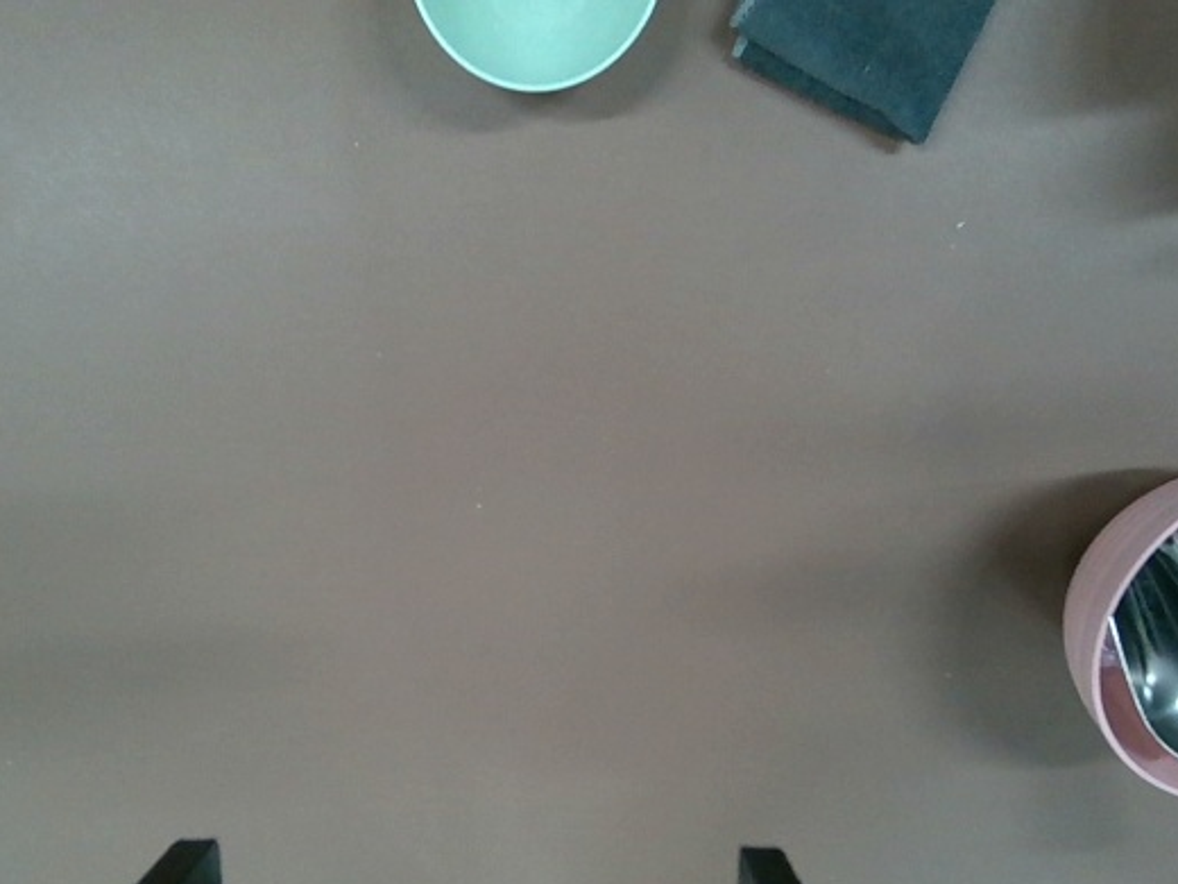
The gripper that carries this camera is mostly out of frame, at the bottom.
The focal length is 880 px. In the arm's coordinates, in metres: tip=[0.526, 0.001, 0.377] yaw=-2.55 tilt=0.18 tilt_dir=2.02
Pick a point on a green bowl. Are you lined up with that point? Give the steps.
Green bowl: pixel (535, 46)
Spot straight below the gripper: (536, 463)
Offset right in the picture ≈ 0.004 m
Offset up in the picture ≈ 0.220 m
Picture right, in the arm's axes = (cos(yaw), sin(yaw)) = (cos(-2.55), sin(-2.55)) = (-0.830, -0.558)
Picture up, in the arm's axes = (-sin(yaw), cos(yaw)) = (0.558, -0.830)
Move = offset right × picture right + offset up × picture up = 0.004 × (-0.830, -0.558) + 0.220 × (0.558, -0.830) = (0.119, -0.185) m
New position = tip + move = (0.526, 0.001) + (0.119, -0.185) = (0.645, -0.184) m
Length of the move = √(0.119² + (-0.185)²) = 0.220 m
Lined up (within 0.02 m)? 0.220 ≥ 0.02, so no
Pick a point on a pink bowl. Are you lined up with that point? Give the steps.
Pink bowl: pixel (1131, 538)
Spot straight below the gripper: (536, 463)
Offset right in the picture ≈ 0.320 m
Offset up in the picture ≈ -0.028 m
Picture right, in the arm's axes = (cos(yaw), sin(yaw)) = (cos(-2.55), sin(-2.55)) = (-0.830, -0.558)
Picture up, in the arm's axes = (-sin(yaw), cos(yaw)) = (0.558, -0.830)
Move = offset right × picture right + offset up × picture up = 0.320 × (-0.830, -0.558) + (-0.028) × (0.558, -0.830) = (-0.281, -0.155) m
New position = tip + move = (0.526, 0.001) + (-0.281, -0.155) = (0.245, -0.154) m
Length of the move = √((-0.281)² + (-0.155)²) = 0.321 m
Lined up (within 0.02 m)? 0.321 ≥ 0.02, so no
